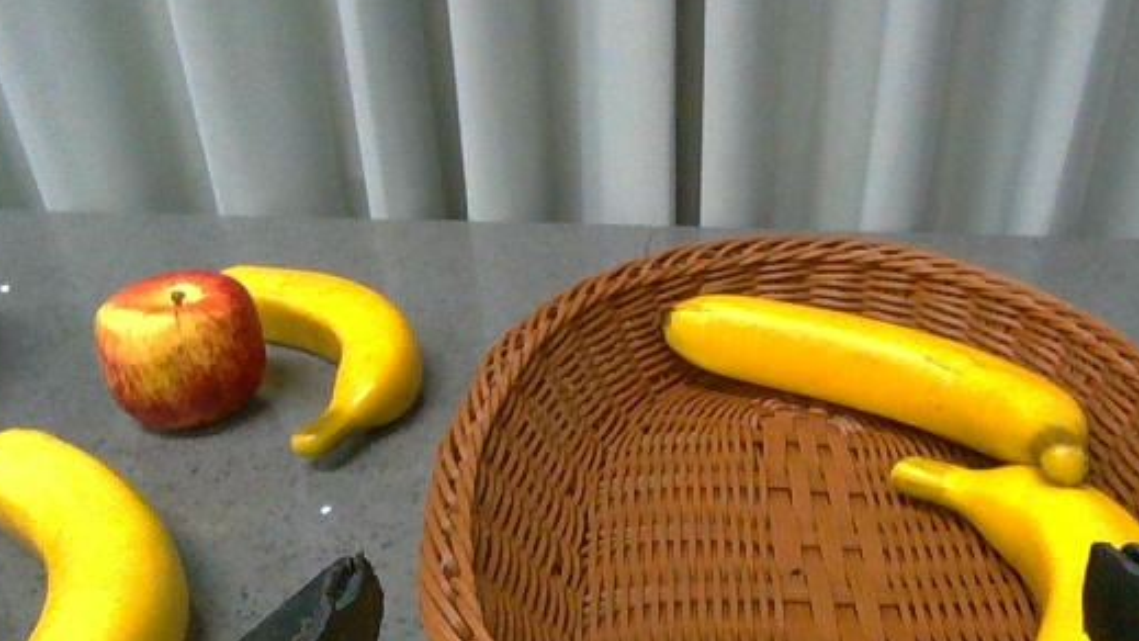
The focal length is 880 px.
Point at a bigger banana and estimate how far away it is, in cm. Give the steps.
Location: (949, 387)
Endpoints: (674, 305), (1084, 436)
Size in the image = √((1084 − 674)² + (436 − 305)²) = 430 px
Real size ≈ 17.9 cm
Depth = focal length × real size / size in the image = 880 × 17.9 / 430 = 36.6 cm
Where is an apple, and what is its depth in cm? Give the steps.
Location: (178, 336)
Endpoints: (166, 272), (197, 427)
Size in the image = √((197 − 166)² + (427 − 272)²) = 158 px
Real size ≈ 7.3 cm
Depth = focal length × real size / size in the image = 880 × 7.3 / 158 = 40.7 cm
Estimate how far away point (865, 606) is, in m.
0.30
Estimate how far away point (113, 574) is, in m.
0.27
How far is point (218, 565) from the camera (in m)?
0.33
